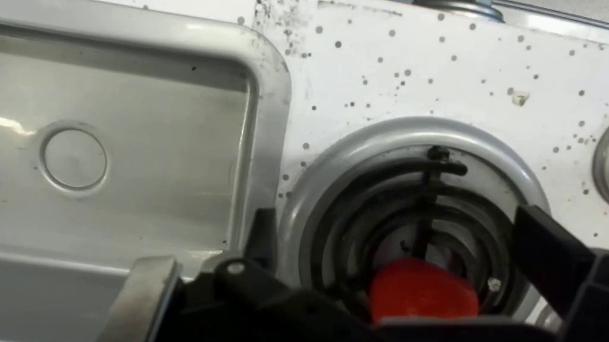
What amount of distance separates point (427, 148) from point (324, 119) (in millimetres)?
50

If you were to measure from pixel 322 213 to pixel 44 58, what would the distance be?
192 mm

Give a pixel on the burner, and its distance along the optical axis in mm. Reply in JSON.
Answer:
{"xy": [427, 129], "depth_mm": 197}

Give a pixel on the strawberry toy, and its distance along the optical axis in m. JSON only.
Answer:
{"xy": [423, 292], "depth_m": 0.180}

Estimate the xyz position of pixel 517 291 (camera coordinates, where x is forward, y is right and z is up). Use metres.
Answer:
(0.208, 0.103, -0.059)

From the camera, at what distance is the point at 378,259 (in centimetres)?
21.0

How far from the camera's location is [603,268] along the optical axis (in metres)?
0.106

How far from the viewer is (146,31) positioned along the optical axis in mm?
192

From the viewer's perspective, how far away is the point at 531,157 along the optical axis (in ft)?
0.685

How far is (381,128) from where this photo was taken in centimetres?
20.1

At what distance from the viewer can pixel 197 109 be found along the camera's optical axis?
0.270 metres

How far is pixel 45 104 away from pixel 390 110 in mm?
208

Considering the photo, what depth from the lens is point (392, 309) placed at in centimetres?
17.9

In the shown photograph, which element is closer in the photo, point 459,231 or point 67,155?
point 459,231

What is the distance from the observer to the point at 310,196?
0.204m

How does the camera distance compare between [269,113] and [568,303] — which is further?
[269,113]

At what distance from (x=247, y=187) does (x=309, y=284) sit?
0.184 ft

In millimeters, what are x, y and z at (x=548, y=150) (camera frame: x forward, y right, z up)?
(208, 119, 10)

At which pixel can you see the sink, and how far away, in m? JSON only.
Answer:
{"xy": [271, 96], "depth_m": 0.197}
